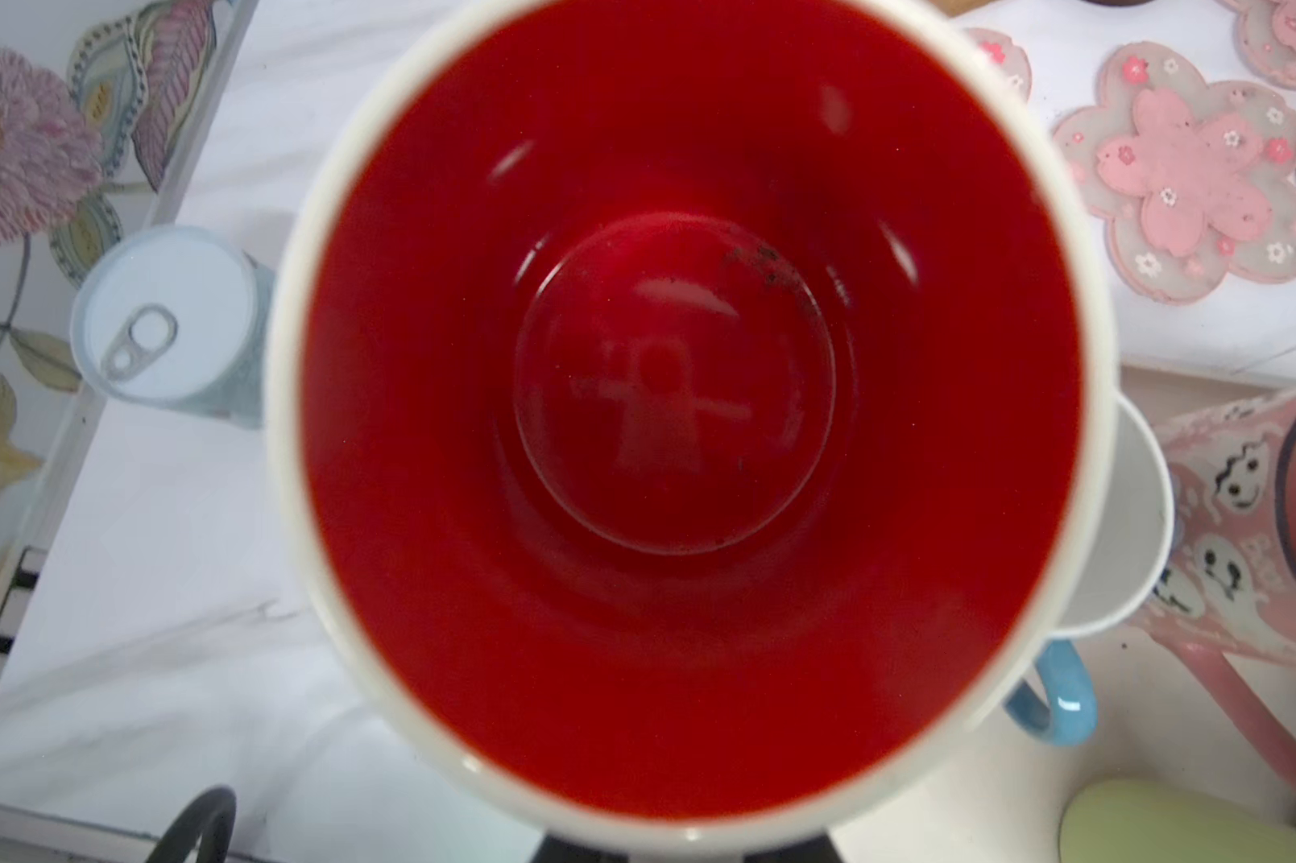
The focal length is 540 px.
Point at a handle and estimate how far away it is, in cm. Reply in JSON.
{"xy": [1059, 724], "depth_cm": 17.4}
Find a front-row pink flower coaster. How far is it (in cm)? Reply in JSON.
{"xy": [1183, 150], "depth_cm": 31.6}
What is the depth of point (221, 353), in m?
0.223
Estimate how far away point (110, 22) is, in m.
0.320
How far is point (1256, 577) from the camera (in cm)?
16.2
